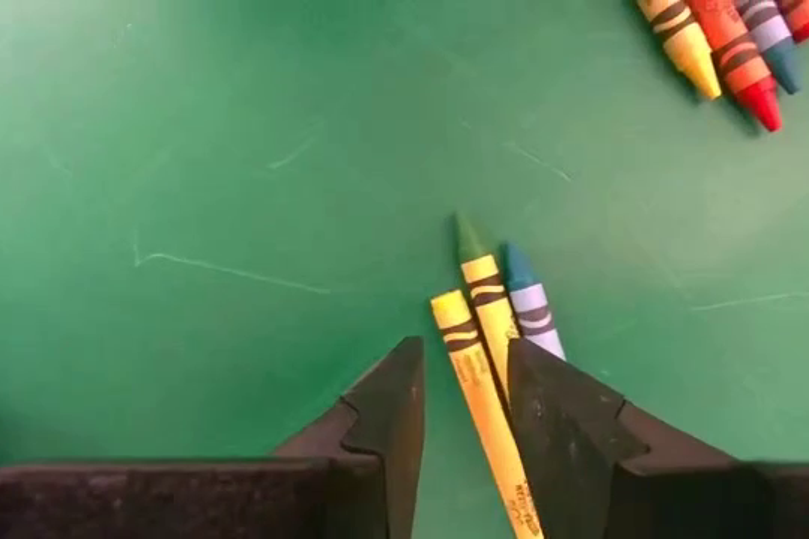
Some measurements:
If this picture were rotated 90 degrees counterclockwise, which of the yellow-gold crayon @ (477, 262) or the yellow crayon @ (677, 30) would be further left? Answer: the yellow crayon
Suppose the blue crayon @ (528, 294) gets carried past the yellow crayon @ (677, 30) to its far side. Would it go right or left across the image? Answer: right
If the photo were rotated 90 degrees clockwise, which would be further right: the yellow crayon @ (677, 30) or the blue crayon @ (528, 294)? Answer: the yellow crayon
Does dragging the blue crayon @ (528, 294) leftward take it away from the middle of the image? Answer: no
